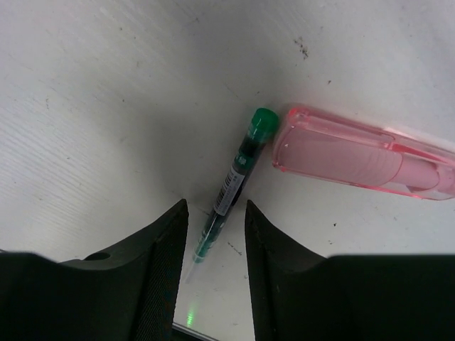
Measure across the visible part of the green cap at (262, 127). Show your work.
True span ≈ 1.3 cm
Opposite edges: (256, 140), (271, 110)
Span in the image = √((271 − 256)² + (140 − 110)²) = 34 px
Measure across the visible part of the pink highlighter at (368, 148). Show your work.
True span ≈ 2.6 cm
Opposite edges: (361, 186), (373, 127)
Span in the image = √((373 − 361)² + (186 − 127)²) = 60 px
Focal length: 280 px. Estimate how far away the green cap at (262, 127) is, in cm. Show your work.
Depth = focal length × true span / span in the image = 280 × 1.3 / 34 = 10.7 cm
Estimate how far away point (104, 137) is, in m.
0.126
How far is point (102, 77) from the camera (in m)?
0.106
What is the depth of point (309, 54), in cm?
9.4
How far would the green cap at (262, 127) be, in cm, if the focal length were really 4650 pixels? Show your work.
Depth = focal length × true span / span in the image = 4650 × 1.3 / 34 = 177.8 cm
